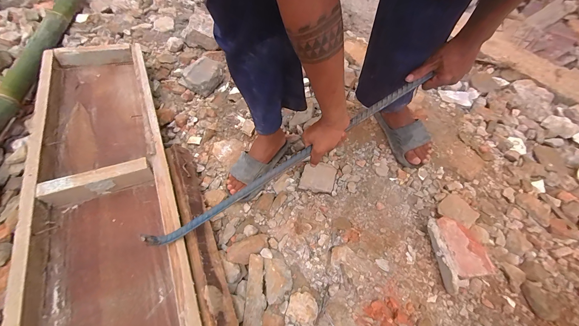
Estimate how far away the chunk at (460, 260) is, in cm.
56.3
